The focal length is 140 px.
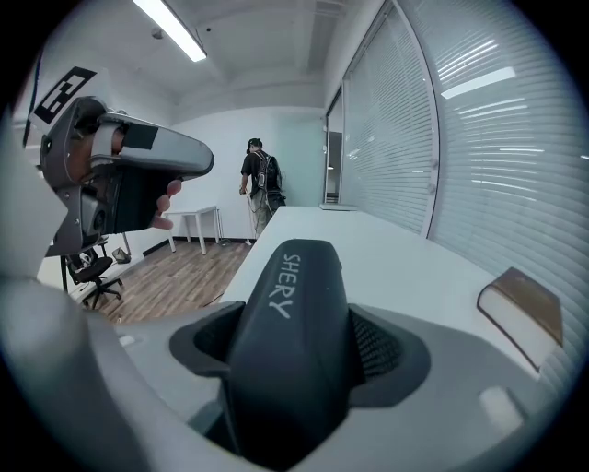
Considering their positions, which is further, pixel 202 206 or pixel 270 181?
pixel 202 206

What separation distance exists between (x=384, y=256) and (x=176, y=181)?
39.4cm

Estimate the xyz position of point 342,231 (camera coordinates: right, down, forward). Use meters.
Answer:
(0.164, -0.012, 0.475)

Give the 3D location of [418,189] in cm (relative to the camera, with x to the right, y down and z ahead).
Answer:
(53.6, -20.2, 47.8)

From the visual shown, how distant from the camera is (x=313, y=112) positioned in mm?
1996

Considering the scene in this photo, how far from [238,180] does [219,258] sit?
1443 mm

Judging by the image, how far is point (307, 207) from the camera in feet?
3.48

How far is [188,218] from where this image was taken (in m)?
2.54

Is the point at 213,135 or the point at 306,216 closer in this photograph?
the point at 306,216

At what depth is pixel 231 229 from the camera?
267.5 centimetres

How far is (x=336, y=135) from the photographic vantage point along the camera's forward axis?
2.15m

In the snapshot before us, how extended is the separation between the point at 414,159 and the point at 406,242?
0.42 m

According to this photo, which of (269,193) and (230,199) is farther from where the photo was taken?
(230,199)

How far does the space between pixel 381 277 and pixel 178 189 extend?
0.31m

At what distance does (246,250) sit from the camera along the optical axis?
2461 millimetres

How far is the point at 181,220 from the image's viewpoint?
2547mm

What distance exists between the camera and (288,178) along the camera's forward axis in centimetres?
238.4

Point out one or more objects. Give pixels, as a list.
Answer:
- long black hard glasses case (290, 295)
